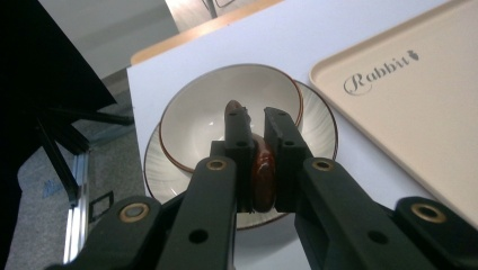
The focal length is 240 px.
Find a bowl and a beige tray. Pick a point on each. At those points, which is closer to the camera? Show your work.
Bowl: pixel (253, 83), depth: about 22.6 cm
Beige tray: pixel (399, 82), depth: about 25.8 cm
Comparison: 22.6 < 25.8
Closer to the camera: bowl
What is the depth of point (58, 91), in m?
1.13
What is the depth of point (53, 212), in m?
1.10
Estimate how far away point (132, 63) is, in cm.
48.9
